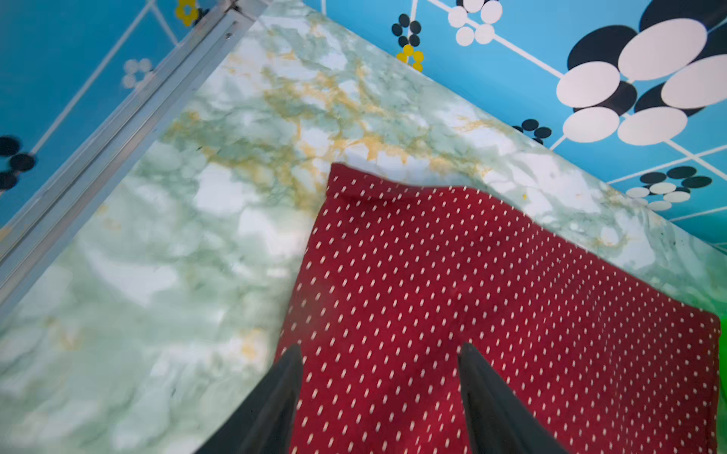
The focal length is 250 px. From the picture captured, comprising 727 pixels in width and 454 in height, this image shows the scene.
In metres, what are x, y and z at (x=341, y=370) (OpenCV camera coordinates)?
(-0.028, 0.126, 0.218)

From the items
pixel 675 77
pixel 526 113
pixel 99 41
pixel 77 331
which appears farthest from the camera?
pixel 526 113

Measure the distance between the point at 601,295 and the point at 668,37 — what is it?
255 millimetres

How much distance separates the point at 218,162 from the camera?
0.771ft

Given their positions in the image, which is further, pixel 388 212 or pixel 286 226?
pixel 388 212

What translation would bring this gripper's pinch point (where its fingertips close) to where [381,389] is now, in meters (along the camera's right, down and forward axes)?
(0.006, 0.093, 0.127)

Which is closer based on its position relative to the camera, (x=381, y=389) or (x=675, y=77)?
(x=381, y=389)

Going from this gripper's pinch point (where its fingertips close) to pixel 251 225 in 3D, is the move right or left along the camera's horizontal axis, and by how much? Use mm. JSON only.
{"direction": "left", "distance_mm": 111}

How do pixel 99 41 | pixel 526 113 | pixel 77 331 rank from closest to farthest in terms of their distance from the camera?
pixel 77 331 < pixel 99 41 < pixel 526 113

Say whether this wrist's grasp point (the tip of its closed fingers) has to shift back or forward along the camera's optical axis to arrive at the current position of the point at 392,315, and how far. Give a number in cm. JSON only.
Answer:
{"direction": "forward", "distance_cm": 14.6}

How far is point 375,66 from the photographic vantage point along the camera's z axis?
0.312 m

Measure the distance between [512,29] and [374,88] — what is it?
15.7cm

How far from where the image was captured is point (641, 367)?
294mm

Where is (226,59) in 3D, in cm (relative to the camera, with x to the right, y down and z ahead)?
(-15.4, -15.1, 26.5)

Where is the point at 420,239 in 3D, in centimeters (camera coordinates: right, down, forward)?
(4.9, 2.4, 26.7)

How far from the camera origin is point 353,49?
0.310 meters

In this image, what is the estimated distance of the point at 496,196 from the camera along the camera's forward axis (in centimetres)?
31.2

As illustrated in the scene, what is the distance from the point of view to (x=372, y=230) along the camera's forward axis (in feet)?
0.839

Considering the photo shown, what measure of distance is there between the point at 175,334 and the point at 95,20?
0.828 feet

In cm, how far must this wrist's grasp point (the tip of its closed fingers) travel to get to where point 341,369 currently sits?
14.7

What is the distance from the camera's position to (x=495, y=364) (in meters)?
0.253

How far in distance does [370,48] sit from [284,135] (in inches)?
6.20

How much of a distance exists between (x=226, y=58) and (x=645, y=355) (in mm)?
570

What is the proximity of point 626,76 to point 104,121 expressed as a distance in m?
0.537

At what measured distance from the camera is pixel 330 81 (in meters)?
0.289

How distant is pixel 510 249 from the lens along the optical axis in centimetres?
28.9
